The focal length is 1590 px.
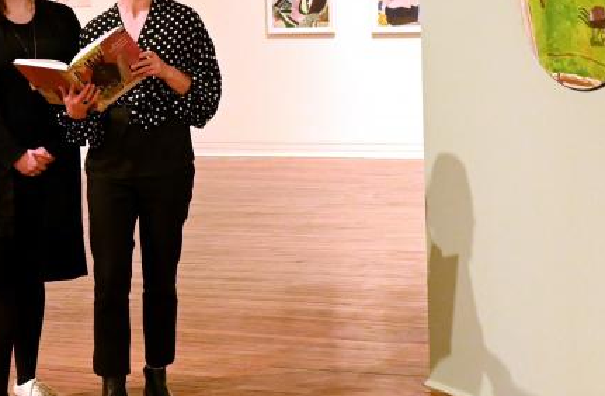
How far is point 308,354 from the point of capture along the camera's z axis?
708 cm

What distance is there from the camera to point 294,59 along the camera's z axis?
17.0m

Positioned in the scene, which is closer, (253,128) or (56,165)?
(56,165)

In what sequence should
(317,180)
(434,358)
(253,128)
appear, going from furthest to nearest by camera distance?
(253,128) → (317,180) → (434,358)

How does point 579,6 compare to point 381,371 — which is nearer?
point 579,6

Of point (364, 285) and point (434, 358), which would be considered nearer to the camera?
point (434, 358)

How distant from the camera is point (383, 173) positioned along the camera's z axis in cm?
1511

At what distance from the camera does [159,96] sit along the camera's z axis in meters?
5.71

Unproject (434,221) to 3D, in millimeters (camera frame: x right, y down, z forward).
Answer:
(522, 92, 6341)

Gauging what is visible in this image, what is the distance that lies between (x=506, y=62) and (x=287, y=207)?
269 inches

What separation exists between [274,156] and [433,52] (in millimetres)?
10893

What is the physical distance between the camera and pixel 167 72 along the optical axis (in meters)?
5.65

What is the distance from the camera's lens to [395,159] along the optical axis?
1646 cm

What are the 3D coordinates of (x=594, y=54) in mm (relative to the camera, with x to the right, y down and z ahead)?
(978, -482, 5374)

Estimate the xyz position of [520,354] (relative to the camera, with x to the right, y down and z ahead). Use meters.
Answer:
(0.80, 0.58, 5.91)

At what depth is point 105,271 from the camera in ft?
19.1

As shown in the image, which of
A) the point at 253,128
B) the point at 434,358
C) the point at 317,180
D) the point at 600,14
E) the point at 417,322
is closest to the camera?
the point at 600,14

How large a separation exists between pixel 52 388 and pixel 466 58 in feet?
7.10

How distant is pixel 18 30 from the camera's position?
5.78 metres

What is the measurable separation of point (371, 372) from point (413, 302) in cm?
165

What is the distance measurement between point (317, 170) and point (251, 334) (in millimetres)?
8017

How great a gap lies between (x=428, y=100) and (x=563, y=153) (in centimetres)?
85

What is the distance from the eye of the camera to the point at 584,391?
18.3 ft
